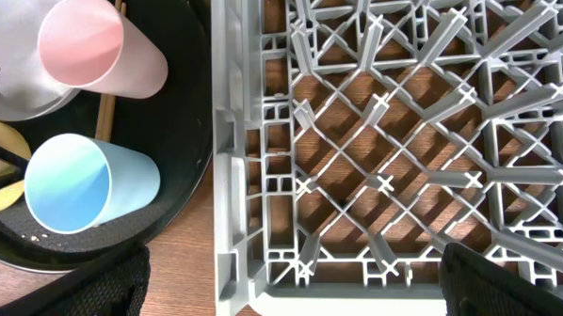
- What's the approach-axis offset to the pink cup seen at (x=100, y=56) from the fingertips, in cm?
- 22.7 centimetres.
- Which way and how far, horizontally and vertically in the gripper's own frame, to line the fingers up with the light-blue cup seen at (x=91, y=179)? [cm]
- Left by 19.3 centimetres, down by 7.8 centimetres.
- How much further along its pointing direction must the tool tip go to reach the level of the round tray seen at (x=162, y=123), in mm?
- 225 millimetres.
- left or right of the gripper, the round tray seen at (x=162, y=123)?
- Left.
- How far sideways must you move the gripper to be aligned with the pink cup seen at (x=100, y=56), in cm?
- Left by 18.6 centimetres.
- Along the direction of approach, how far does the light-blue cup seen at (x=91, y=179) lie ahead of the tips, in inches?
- 7.0 inches.
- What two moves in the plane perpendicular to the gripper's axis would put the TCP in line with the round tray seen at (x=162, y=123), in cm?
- Left by 13.7 centimetres, down by 3.9 centimetres.
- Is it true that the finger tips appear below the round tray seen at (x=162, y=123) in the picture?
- Yes.
